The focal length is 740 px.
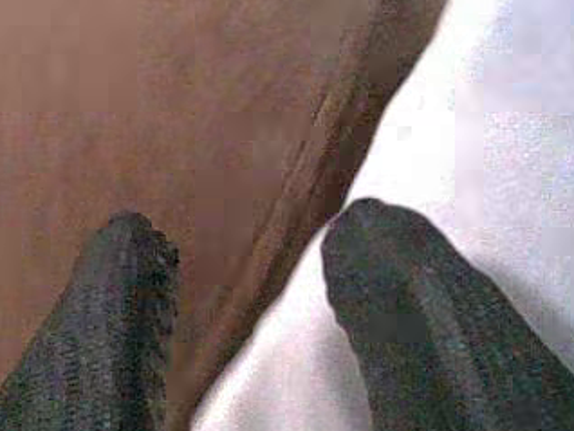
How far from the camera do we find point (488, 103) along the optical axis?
0.479ft

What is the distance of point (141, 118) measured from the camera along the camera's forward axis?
0.20 meters

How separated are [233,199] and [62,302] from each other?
10.5cm

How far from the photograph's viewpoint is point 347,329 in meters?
0.11

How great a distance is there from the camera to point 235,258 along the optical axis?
179 mm

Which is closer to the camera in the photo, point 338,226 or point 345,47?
point 338,226

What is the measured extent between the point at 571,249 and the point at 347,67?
8.2 cm

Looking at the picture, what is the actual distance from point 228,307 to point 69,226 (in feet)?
0.18

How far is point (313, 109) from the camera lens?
181 millimetres

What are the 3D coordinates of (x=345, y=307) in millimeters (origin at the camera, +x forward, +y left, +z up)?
(110, -8, -13)

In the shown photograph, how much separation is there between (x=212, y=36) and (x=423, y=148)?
0.07 m

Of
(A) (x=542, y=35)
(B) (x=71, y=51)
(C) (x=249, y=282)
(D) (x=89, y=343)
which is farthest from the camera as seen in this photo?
(B) (x=71, y=51)

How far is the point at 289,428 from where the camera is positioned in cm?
15.4

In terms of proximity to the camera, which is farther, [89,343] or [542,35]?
[542,35]

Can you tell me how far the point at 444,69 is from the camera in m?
0.15

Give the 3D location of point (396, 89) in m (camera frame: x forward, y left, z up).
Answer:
(0.185, -0.026, 0.031)

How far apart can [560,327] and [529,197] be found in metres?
0.03

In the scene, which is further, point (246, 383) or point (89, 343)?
point (246, 383)

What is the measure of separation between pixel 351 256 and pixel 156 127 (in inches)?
4.05

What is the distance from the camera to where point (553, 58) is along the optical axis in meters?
0.14

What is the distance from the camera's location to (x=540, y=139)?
0.14 meters

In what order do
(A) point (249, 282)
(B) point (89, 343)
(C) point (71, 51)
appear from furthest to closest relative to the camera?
(C) point (71, 51), (A) point (249, 282), (B) point (89, 343)

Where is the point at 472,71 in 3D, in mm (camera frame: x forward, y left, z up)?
(150, -36, 28)
